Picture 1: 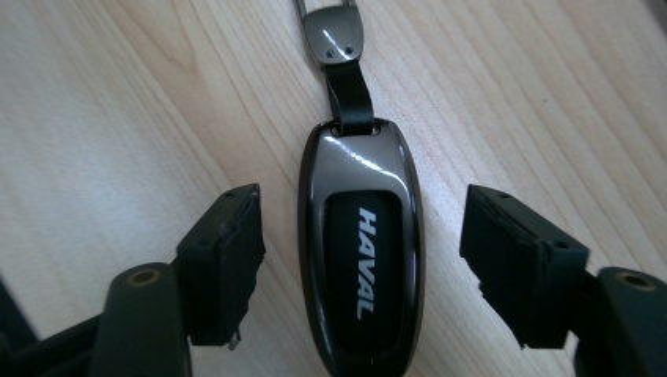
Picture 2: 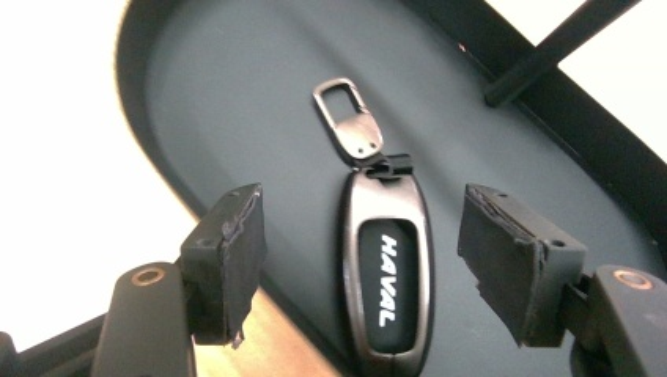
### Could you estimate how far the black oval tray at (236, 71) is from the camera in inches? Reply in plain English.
It's roughly 7in from the lens.

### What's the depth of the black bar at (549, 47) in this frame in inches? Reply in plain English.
It's 5in away.

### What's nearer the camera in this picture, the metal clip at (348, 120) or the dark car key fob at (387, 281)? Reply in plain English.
Closer: the dark car key fob

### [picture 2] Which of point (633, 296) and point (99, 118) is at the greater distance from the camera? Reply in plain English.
It would be point (99, 118).

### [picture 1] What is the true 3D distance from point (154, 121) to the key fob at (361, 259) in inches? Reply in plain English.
Straight line: 4in.

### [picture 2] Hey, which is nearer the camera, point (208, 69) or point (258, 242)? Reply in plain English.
That would be point (258, 242).

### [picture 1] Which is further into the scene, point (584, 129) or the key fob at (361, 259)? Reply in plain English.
My answer is point (584, 129).

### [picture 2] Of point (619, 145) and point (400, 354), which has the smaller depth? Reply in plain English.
Point (400, 354) is nearer the lens.

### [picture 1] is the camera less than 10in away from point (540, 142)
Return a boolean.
True

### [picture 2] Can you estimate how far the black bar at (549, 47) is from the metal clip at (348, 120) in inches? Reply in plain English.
It's about 3in.

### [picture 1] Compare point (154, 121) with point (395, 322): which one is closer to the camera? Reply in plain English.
Going with point (395, 322).

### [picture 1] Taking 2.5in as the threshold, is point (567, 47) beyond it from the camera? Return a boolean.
True

